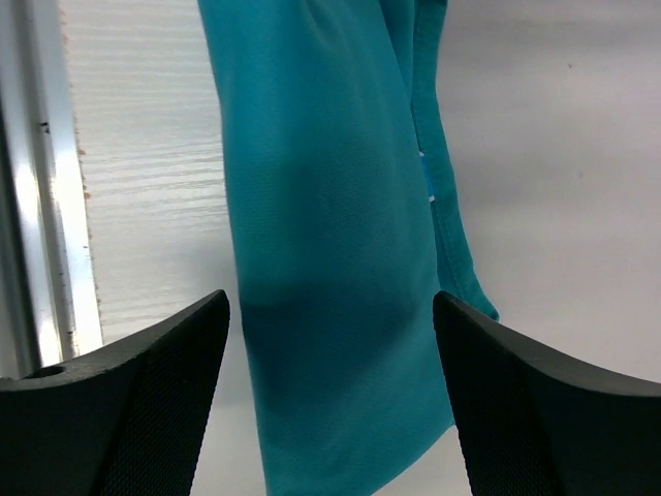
[request] what depth is the surface at <135, 66> at
Measure in cm. Tell me briefly.
[reply] Around 17.4 centimetres.
[request] What depth does the camera see the surface at <473, 168> at (cm)? Tell me briefly.
[reply] 20.1 centimetres from the camera.
[request] depth of the surface at <241, 465>
Measure in cm. Tell me briefly.
[reply] About 20.1 centimetres from the camera.
[request] The surface at <508, 99> vs the surface at <357, 216>, which is nearer the lens? Tell me briefly.
[reply] Closer: the surface at <357, 216>
[request] So how far away from us is the surface at <476, 423> in this picture (cm)? Answer in a sentence.
[reply] I'd say 10.4 centimetres.
